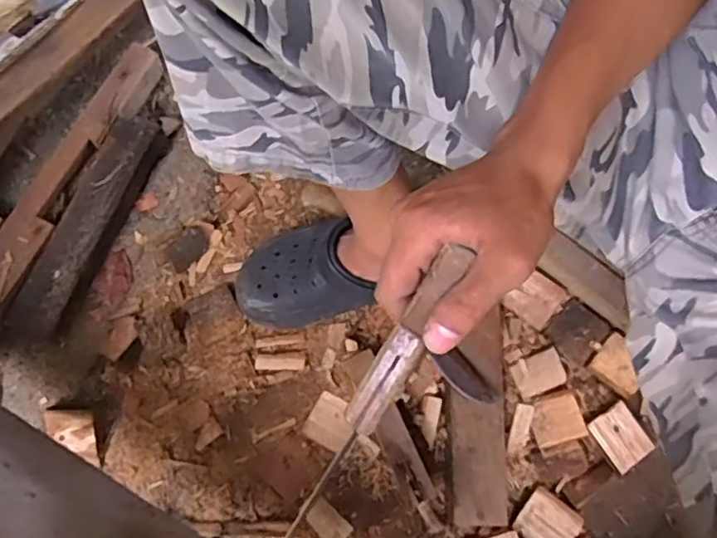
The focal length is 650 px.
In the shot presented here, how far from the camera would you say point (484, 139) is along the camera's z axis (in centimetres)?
47.5

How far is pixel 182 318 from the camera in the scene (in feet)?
2.696

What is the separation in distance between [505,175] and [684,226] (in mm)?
167

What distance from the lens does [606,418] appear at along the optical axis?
773 millimetres

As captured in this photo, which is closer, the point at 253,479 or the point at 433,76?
the point at 433,76

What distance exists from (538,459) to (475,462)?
0.287 ft

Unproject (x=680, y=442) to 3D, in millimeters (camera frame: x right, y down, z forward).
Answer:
(235, 127, 471)

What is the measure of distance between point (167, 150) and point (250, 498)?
475 millimetres

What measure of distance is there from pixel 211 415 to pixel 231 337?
0.098 meters

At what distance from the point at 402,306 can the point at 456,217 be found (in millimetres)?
57

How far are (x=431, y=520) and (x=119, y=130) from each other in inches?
24.88

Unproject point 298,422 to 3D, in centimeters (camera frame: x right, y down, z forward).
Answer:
(-7.3, 18.6, 78.6)

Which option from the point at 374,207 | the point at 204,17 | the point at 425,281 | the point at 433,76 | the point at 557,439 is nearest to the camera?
the point at 425,281

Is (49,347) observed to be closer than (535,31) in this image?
No

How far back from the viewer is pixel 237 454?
78.0 cm

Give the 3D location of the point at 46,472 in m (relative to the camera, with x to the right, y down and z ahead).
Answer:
(-0.314, 0.205, 0.650)

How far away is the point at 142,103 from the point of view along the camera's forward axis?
90.7 cm

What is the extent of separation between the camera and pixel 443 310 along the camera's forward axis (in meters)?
0.329

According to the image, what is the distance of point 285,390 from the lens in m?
0.797

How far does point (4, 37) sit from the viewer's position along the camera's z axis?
91.0 centimetres

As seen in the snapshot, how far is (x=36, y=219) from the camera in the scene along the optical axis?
0.821 m

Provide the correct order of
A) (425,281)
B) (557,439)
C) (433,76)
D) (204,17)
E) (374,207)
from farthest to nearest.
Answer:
(557,439), (374,207), (433,76), (204,17), (425,281)
